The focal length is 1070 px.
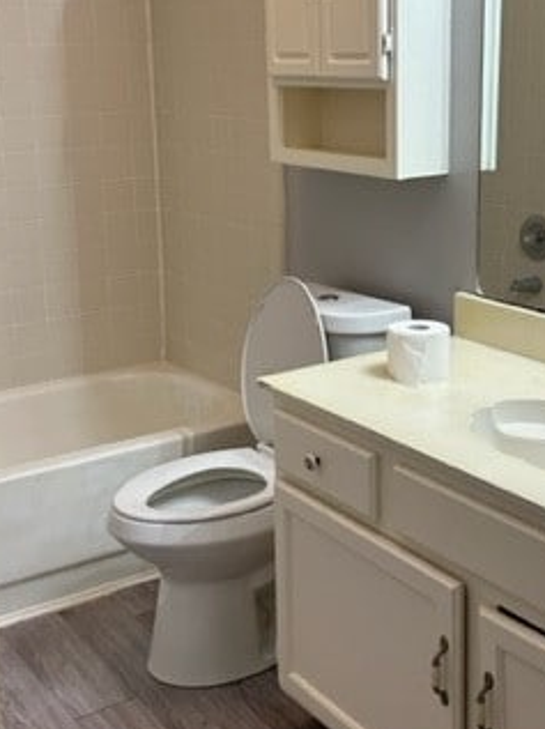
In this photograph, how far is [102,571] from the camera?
121 inches

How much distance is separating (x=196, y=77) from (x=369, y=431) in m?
1.80

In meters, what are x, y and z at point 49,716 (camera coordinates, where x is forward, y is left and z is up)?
(2.53, 0.50, -0.78)

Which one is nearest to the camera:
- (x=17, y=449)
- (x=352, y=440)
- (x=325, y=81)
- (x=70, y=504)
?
(x=352, y=440)

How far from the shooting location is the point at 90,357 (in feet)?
12.2

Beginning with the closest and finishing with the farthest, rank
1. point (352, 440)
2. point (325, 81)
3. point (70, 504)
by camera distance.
1. point (352, 440)
2. point (325, 81)
3. point (70, 504)

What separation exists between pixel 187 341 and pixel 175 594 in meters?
1.27

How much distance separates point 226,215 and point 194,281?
340 mm

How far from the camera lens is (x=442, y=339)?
6.91 ft

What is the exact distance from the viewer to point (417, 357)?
6.88 feet

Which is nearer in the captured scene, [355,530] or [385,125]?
[355,530]

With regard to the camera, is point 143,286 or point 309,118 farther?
point 143,286

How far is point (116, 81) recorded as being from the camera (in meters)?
3.53

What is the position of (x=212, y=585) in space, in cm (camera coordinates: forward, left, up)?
(257, 14, -51)

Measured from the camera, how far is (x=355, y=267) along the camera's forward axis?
111 inches

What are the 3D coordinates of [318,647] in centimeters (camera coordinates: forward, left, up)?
(219, -9, -55)

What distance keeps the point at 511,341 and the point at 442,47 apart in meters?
0.67

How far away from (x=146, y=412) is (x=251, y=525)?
1.30 m

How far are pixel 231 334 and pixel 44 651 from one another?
112 cm

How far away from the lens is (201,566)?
2.51 m

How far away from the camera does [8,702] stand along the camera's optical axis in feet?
8.48

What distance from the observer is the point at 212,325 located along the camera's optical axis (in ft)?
11.6
